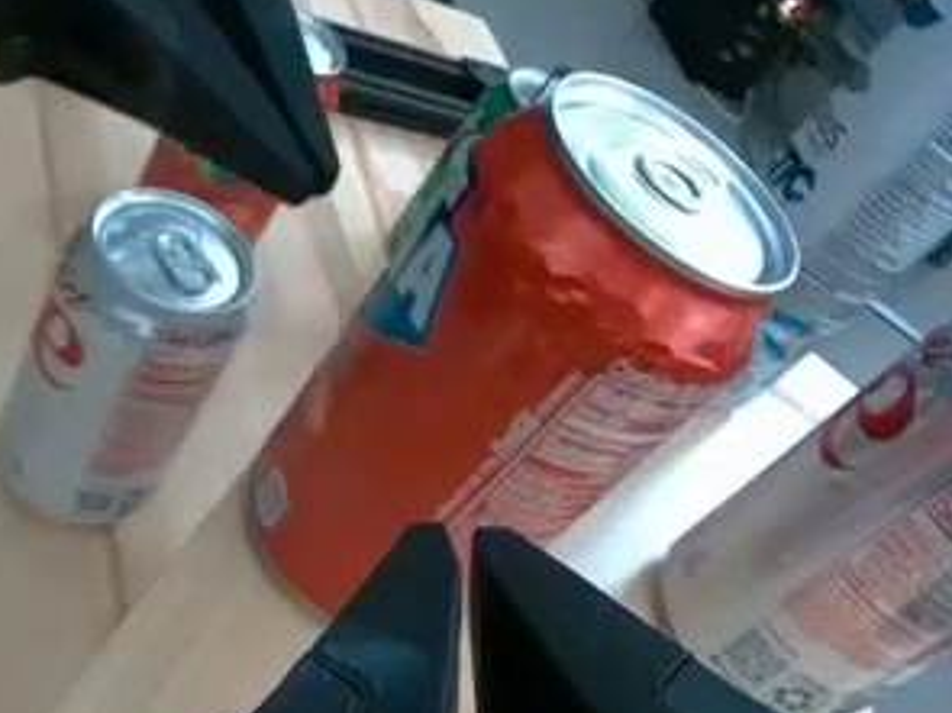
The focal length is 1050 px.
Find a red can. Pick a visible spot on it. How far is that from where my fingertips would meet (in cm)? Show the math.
Where the fingertips would meet: at (486, 577), depth ~ 10.9 cm
Red can: at (559, 314), depth ~ 17.5 cm
Ahead = object depth - fingertip depth = 17.5 - 10.9 = 6.6 cm
Right of the fingertips ~ 1.9 cm
Down from the fingertips ~ -3.2 cm
Distance = sqrt(ahead**2 + right**2 + down**2) = sqrt(6.6**2 + 1.9**2 + (-3.2)**2) = 7.6 cm
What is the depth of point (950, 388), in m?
0.23
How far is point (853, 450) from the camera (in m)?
0.25
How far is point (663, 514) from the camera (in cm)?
32.9
